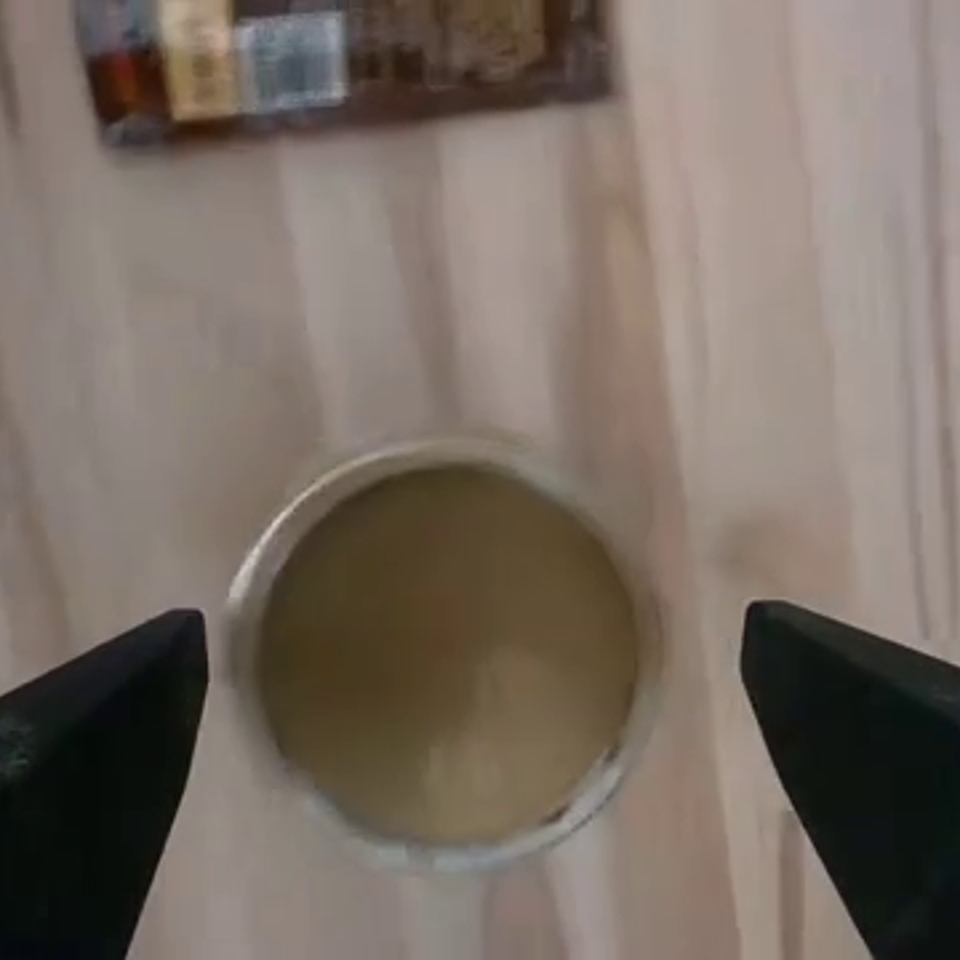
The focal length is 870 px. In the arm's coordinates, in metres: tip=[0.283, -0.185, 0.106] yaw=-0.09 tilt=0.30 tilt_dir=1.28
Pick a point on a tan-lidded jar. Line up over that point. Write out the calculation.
Tan-lidded jar: pixel (444, 654)
Spot straight below the gripper: (460, 632)
Gap right in the picture ≈ -0.002 m
Gap up in the picture ≈ -0.003 m
Picture right, in the arm's axes = (cos(yaw), sin(yaw)) = (cos(-0.09), sin(-0.09)) = (0.996, -0.090)
Picture up, in the arm's axes = (-sin(yaw), cos(yaw)) = (0.090, 0.996)
Move = gap right * picture right + gap up * picture up = -0.002 * (0.996, -0.090) + (-0.003) * (0.090, 0.996) = (-0.002, -0.003) m
Target = tip + move = (0.283, -0.185) + (-0.002, -0.003) = (0.281, -0.188) m
Distance to move = sqrt((-0.002)^2 + (-0.003)^2) = 0.004 m
Lined up before moving (within 0.02 m)? 0.004 < 0.02, so yes
